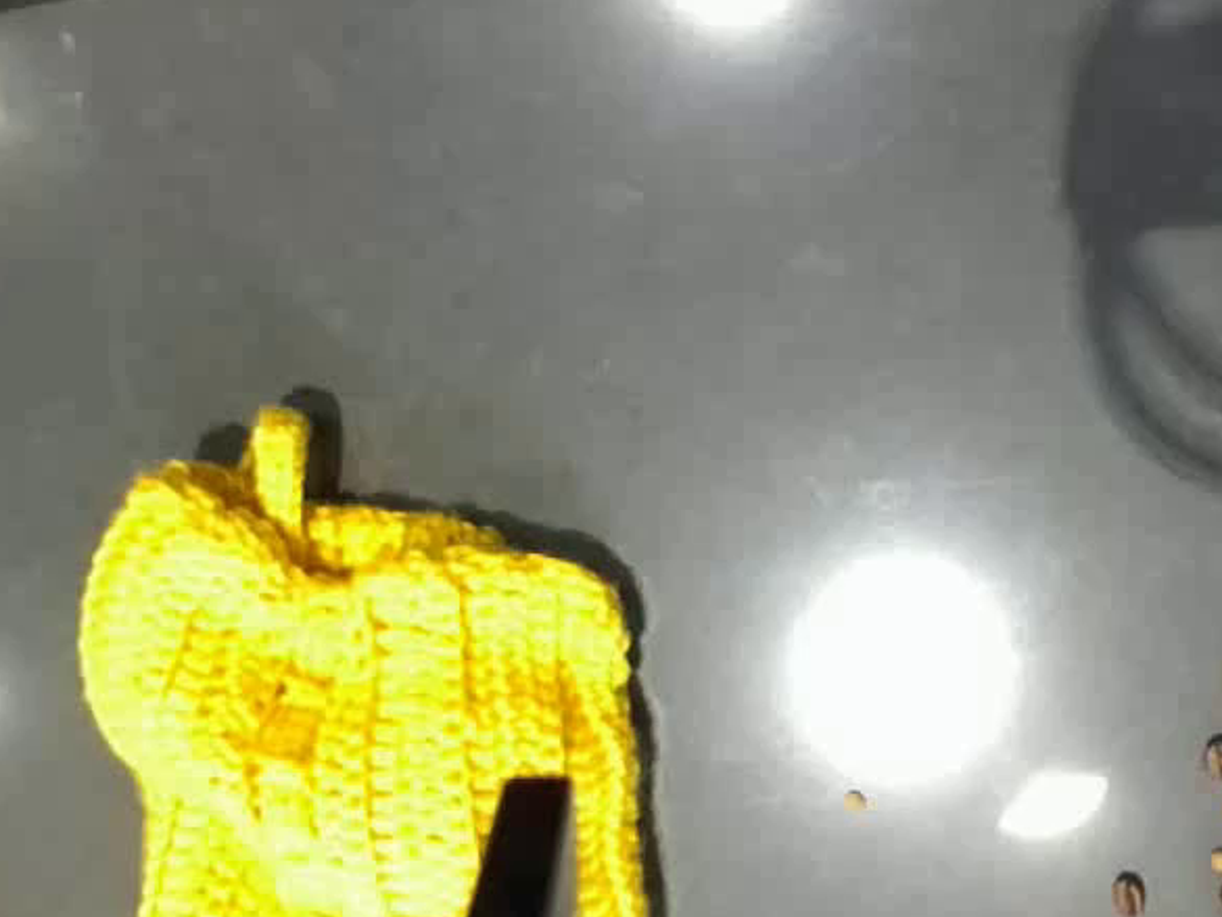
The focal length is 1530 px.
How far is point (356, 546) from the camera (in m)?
0.45
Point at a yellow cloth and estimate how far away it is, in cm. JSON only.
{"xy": [351, 663], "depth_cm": 43.9}
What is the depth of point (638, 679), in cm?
45.5
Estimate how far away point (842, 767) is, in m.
0.44
